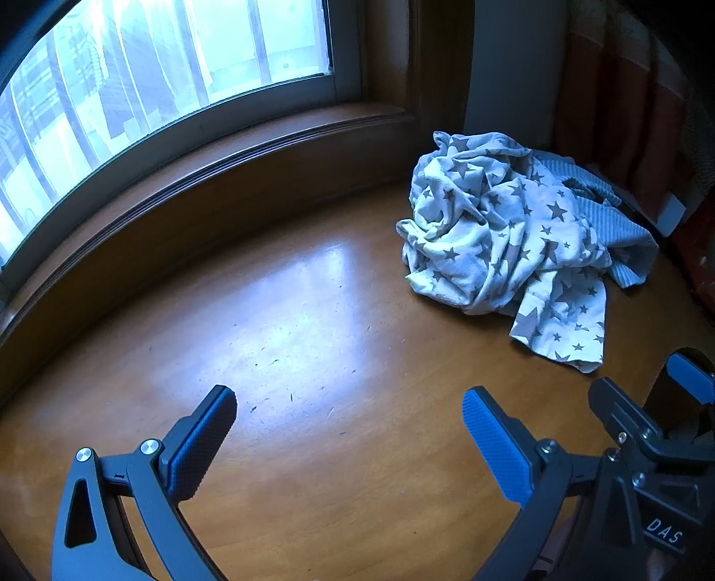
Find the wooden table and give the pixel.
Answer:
(286,340)

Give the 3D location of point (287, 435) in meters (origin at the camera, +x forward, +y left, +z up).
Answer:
(0.193, 0.051, -0.099)

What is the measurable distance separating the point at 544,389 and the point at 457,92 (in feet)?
1.189

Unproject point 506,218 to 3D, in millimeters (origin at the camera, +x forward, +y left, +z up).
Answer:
(202, -132, 76)

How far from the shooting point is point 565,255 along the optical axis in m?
0.183

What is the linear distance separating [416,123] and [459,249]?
0.675 ft

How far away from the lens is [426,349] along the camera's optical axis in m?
0.223

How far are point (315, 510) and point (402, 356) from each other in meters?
0.141

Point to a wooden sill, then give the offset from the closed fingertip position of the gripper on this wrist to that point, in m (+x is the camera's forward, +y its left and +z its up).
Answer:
(233,157), offset (0.108, 0.126, 0.192)

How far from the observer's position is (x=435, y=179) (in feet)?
0.628

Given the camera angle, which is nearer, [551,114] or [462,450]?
[462,450]

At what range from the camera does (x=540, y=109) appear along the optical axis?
32.4 cm

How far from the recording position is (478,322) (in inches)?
9.13

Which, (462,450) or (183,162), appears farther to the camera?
(183,162)

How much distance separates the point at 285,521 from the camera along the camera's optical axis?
155 mm

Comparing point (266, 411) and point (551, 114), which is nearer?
point (266, 411)

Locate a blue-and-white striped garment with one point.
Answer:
(626, 233)

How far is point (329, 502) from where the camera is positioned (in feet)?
0.536

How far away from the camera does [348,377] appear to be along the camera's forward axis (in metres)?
0.215

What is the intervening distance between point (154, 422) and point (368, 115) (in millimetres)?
405
